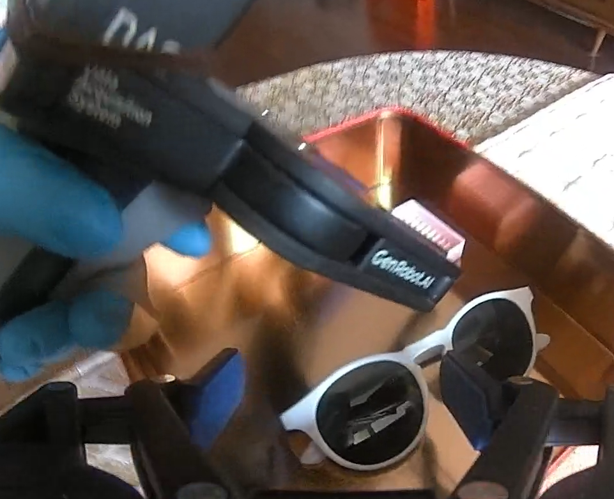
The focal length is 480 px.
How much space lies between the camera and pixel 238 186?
0.105 m

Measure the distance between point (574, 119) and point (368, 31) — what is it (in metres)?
1.576

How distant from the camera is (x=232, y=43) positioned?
183.6cm

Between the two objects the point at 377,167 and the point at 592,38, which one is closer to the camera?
the point at 377,167

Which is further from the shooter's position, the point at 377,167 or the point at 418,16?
the point at 418,16

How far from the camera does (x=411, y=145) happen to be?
0.288 metres

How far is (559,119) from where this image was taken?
0.375m

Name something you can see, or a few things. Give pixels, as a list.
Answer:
- white sunglasses [412, 381]

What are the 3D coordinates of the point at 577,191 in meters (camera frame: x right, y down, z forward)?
(0.199, -0.043, 0.311)

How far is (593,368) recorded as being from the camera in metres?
0.209

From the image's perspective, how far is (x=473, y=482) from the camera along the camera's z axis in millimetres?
58

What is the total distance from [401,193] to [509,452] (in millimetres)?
257

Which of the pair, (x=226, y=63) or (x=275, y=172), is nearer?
(x=275, y=172)

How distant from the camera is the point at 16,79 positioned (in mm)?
75

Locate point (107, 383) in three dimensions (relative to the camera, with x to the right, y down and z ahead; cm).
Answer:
(-11.2, 7.3, 24.1)

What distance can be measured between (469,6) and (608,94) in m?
1.796

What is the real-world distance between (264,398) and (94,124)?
173 mm

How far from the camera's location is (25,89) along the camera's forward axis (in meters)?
0.077
